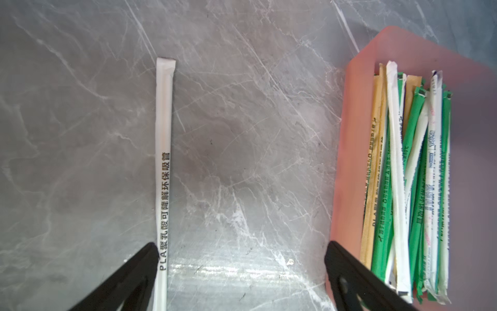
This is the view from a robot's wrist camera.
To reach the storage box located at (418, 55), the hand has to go right.
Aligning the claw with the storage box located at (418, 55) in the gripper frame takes 18.6 cm to the right and 9.1 cm up.
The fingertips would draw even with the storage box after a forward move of 14.6 cm.
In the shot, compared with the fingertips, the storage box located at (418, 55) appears higher.
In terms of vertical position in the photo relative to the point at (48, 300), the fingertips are further up.
